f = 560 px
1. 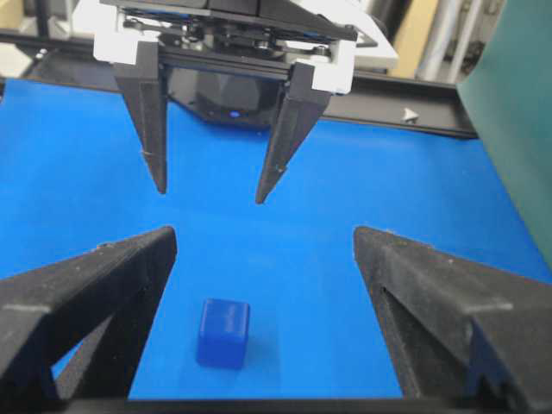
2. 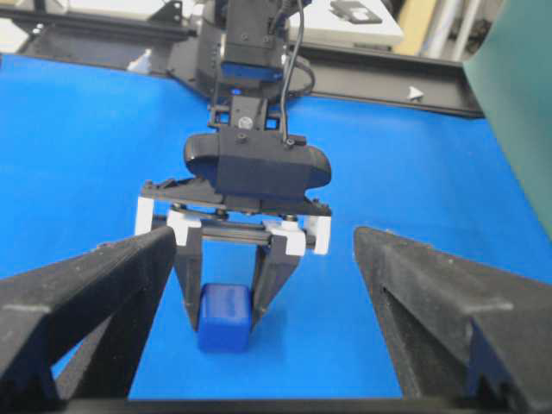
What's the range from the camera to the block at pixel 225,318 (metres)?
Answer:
0.42 meters
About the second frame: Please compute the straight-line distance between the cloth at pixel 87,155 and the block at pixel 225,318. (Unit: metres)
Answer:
0.29 meters
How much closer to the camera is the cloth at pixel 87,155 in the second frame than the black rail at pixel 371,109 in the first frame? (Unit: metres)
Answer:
0.25 meters
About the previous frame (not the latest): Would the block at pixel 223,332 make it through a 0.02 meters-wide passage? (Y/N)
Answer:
N
